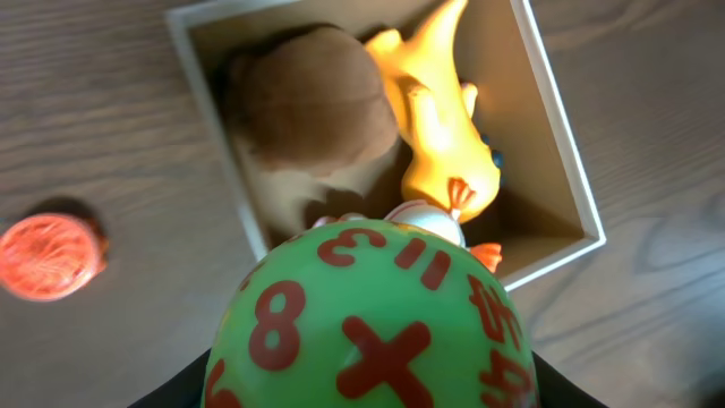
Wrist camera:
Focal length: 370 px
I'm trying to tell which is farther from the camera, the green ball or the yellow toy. The yellow toy.
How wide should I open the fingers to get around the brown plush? 8.4 cm.
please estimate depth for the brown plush 20.1 cm.
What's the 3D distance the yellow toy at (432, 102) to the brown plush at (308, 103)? 7.6 cm.
